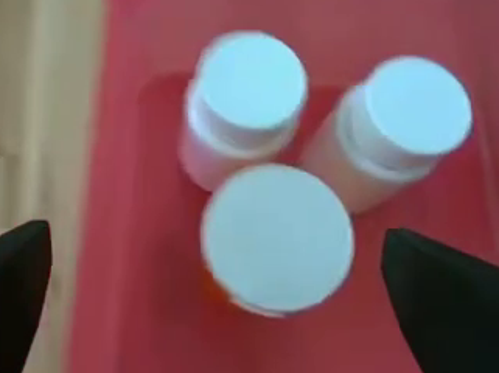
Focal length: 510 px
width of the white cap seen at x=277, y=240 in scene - 4.6 centimeters
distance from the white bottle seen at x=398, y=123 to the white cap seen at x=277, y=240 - 5.9 centimeters
